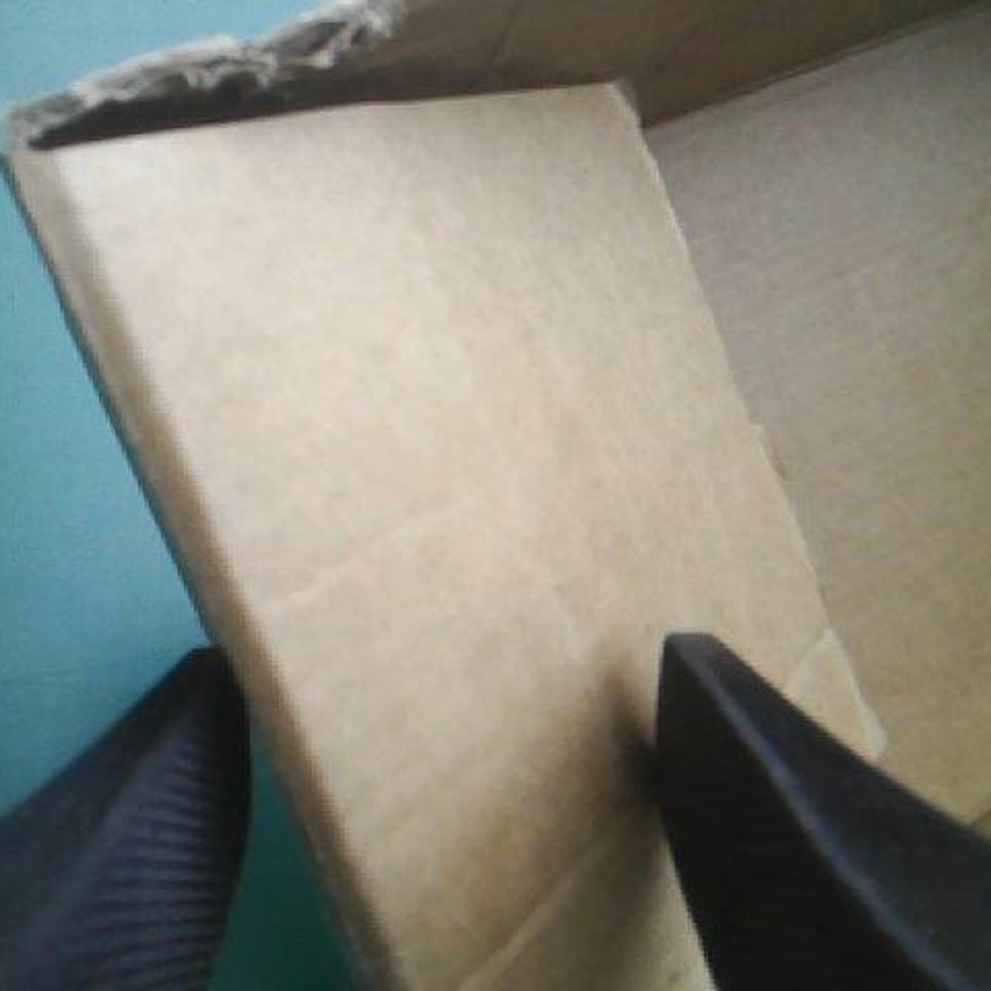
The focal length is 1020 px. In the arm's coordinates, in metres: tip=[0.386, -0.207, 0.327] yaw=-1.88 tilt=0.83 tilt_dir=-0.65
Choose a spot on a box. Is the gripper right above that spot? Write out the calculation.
Box: pixel (477, 418)
Spot straight below the gripper: (458, 713)
Error right in the picture ≈ -0.002 m
Error up in the picture ≈ 0.032 m
Picture right, in the arm's axes = (cos(yaw), sin(yaw)) = (cos(-1.88), sin(-1.88)) = (-0.304, -0.953)
Picture up, in the arm's axes = (-sin(yaw), cos(yaw)) = (0.953, -0.304)
Move = error right × picture right + error up × picture up = -0.002 × (-0.304, -0.953) + 0.032 × (0.953, -0.304) = (0.031, -0.008) m
Target = tip + move = (0.386, -0.207) + (0.031, -0.008) = (0.417, -0.215) m
Length of the move = √(0.031² + (-0.008)²) = 0.032 m
Lined up (within 0.02 m)? 0.032 ≥ 0.02, so no
